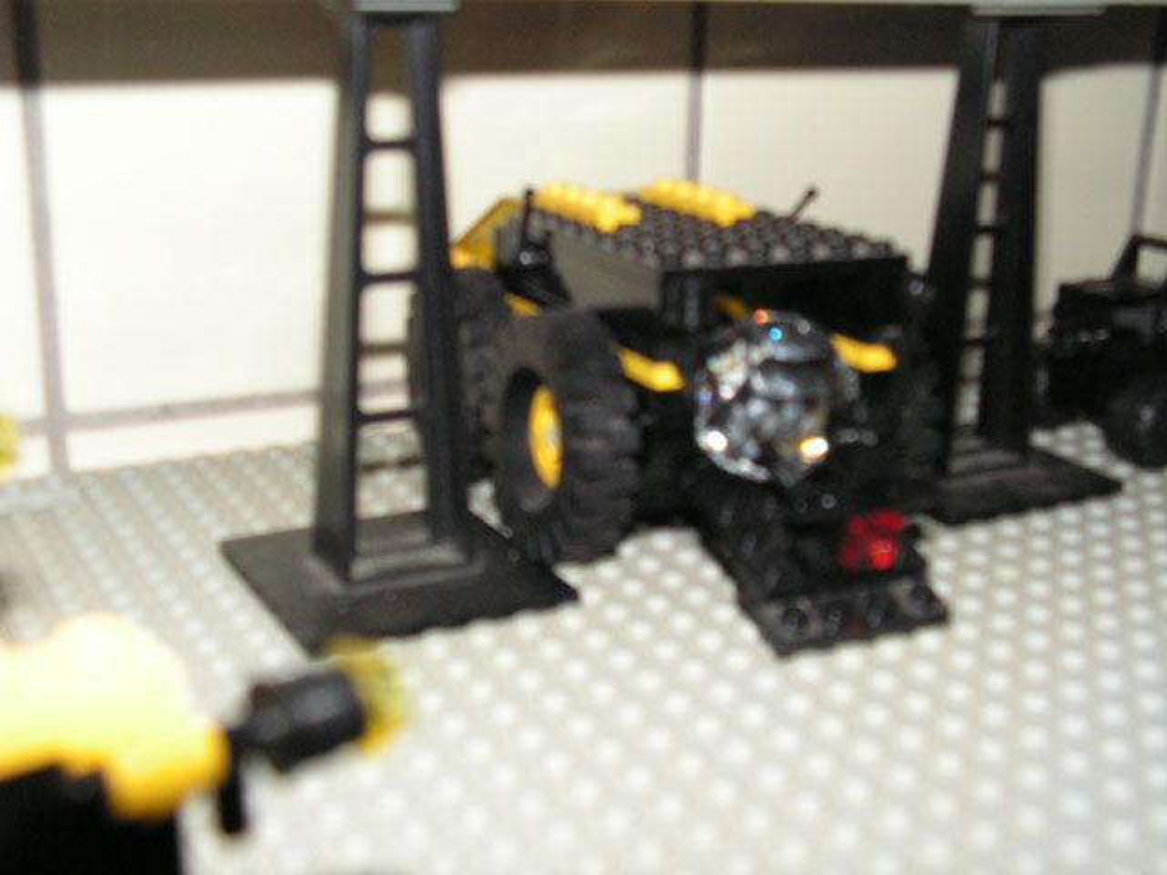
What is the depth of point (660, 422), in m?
0.256
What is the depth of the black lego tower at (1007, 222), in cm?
31.0
